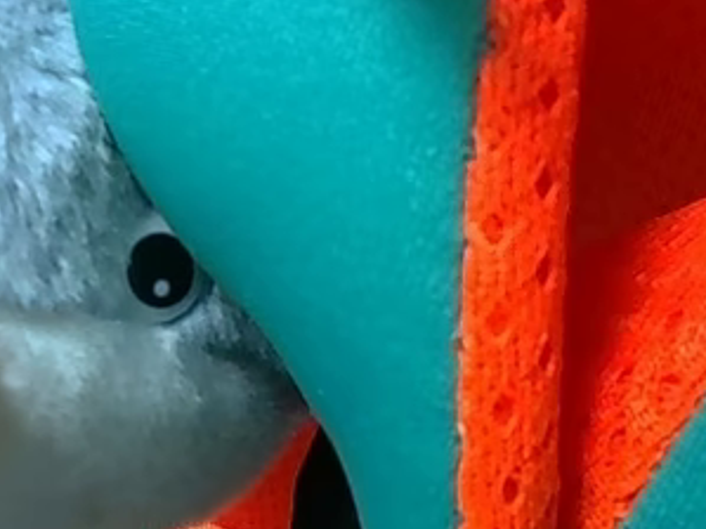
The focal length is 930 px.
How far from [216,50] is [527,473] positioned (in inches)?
1.66

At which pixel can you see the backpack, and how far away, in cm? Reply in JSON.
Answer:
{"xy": [506, 284], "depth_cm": 7.2}

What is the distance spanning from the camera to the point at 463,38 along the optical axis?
68mm

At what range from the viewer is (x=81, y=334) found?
0.088 m

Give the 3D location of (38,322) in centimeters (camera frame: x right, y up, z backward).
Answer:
(-2.8, -0.5, -8.6)

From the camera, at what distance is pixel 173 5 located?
0.077m

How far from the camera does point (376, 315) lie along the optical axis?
0.251 ft

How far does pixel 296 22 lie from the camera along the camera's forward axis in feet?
0.238

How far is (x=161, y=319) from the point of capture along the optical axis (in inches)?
3.64

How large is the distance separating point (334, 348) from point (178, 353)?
0.020m

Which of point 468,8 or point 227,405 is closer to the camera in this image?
point 468,8

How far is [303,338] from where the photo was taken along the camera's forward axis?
82 mm

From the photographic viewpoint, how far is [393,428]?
0.258 ft

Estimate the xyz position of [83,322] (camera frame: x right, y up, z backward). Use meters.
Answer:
(-0.024, -0.005, -0.089)
